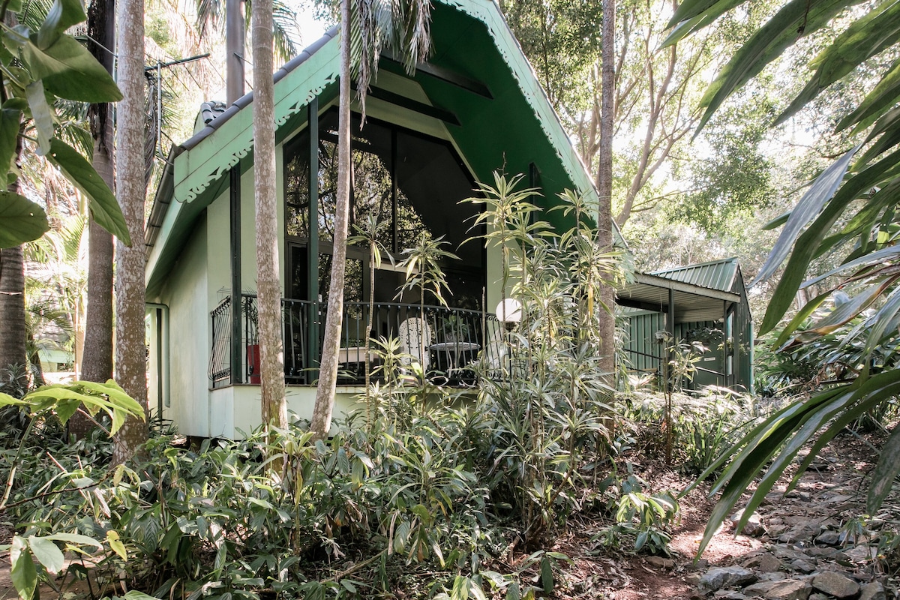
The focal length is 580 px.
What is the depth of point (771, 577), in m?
3.566
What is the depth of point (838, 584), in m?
3.152
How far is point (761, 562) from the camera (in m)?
3.801
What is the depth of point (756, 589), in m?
3.391
